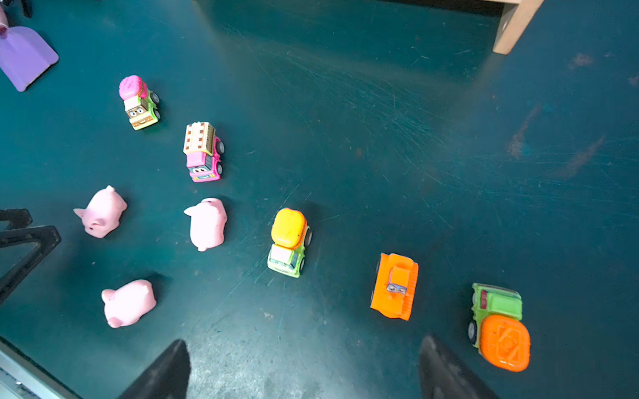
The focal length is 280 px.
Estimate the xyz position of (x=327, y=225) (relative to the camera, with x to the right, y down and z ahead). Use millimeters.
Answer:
(6, 22, 260)

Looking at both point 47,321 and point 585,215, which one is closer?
point 585,215

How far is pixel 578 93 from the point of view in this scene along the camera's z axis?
0.884 feet

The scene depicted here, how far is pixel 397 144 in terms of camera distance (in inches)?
10.80

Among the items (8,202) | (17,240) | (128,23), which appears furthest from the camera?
(128,23)

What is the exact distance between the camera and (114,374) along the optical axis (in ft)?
0.797

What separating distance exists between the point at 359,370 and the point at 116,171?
316mm

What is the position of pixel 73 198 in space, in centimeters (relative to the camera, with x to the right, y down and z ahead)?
(-28.2, -0.1, 29.9)

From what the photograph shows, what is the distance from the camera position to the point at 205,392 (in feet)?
0.760

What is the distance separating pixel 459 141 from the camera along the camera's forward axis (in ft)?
0.882

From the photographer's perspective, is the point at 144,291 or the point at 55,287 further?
the point at 55,287

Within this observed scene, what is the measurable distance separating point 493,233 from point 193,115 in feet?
1.047

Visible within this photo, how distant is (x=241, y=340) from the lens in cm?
24.0

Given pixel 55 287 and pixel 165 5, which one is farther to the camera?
pixel 165 5

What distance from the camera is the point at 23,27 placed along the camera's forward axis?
0.365 metres

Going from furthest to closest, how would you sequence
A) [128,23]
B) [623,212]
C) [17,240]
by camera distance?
1. [128,23]
2. [623,212]
3. [17,240]

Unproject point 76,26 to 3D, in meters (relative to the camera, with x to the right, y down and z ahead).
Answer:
(-0.361, -0.240, 0.381)

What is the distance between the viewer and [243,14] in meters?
0.346

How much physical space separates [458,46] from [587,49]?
0.111m

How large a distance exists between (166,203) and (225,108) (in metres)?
0.117

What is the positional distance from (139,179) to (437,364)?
320 mm

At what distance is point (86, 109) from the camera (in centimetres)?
33.4

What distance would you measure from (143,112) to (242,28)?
155 mm
